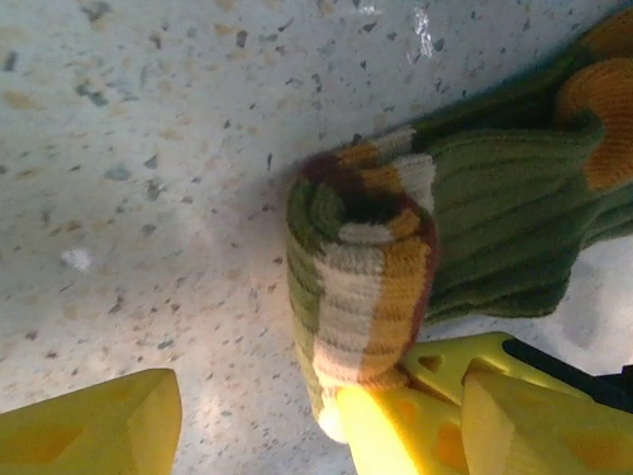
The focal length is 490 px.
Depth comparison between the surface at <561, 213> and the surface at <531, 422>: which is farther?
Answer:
surface at <561, 213>
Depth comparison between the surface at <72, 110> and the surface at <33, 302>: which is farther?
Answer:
surface at <33, 302>
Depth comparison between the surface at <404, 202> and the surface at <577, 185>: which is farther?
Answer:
surface at <577, 185>
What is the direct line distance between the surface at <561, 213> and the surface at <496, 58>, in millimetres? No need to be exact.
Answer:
56
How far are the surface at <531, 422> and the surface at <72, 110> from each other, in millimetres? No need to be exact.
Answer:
83
